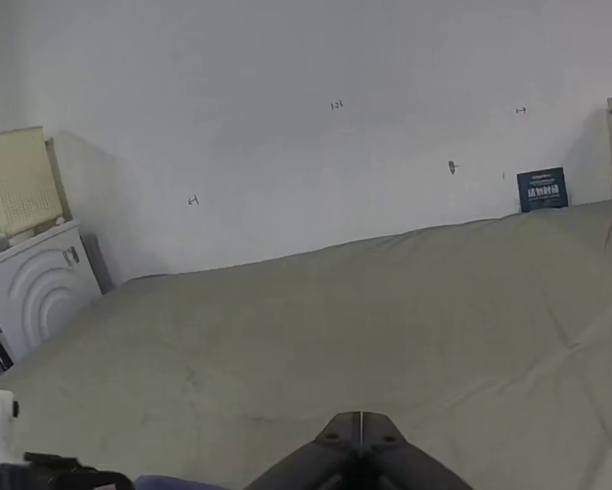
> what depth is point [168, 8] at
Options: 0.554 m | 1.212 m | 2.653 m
1.212 m
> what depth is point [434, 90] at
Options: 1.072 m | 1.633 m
1.072 m
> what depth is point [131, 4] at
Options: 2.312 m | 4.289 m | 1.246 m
1.246 m
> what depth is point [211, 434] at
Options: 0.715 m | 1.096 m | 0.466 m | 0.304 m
0.466 m
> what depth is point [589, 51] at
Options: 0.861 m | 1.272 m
0.861 m
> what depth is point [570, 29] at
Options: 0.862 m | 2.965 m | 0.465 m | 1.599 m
0.862 m
